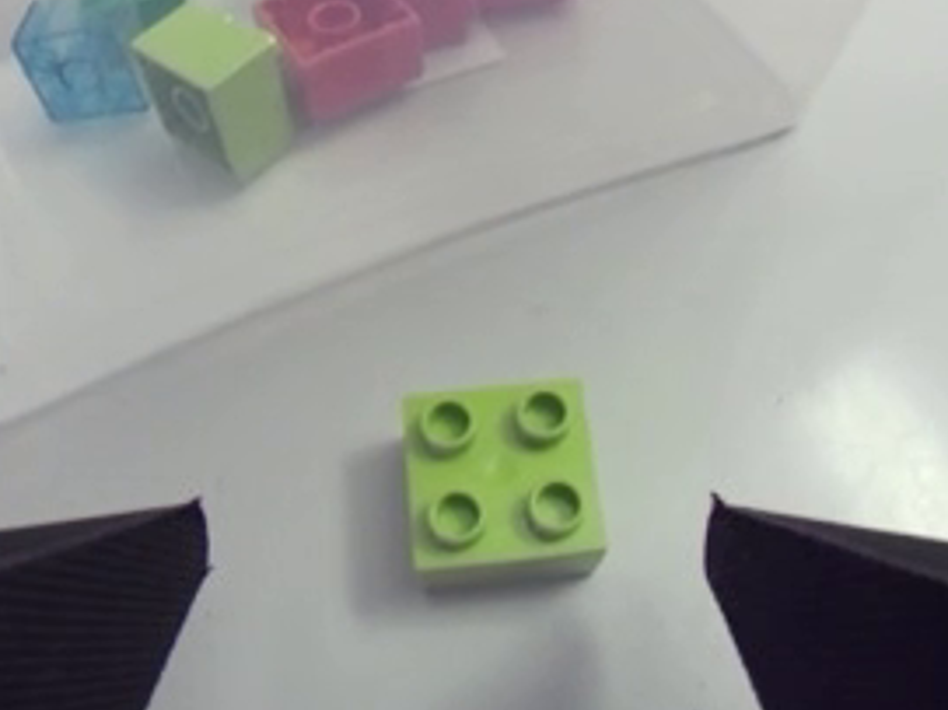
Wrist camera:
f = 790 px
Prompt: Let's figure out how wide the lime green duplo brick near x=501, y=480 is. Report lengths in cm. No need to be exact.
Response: 3

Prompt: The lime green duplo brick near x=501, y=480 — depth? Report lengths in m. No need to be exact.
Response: 0.13

